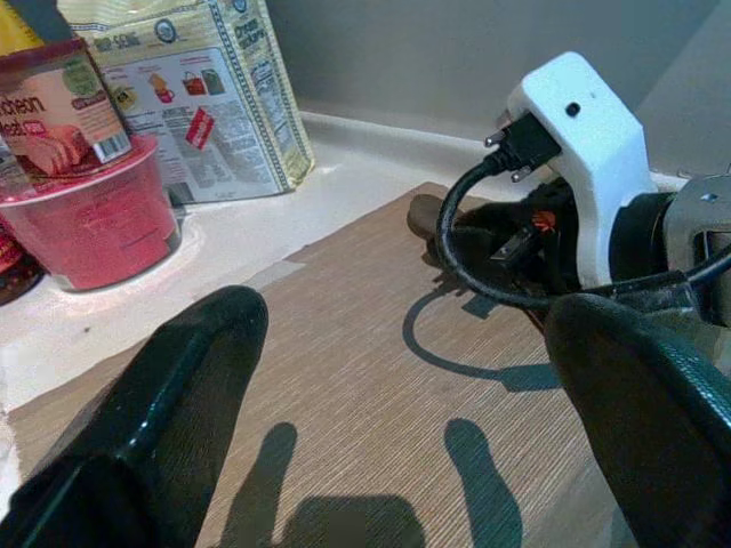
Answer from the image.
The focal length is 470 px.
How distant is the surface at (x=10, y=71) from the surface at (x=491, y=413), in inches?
About 13.4 inches.
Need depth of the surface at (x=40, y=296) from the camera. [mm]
About 366 millimeters.
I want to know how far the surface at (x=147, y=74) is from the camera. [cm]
About 37.7 centimeters.
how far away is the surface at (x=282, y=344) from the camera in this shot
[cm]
About 26.3 centimeters.
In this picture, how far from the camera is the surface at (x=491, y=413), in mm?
About 205 millimeters.
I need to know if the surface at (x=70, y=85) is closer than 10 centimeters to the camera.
No.
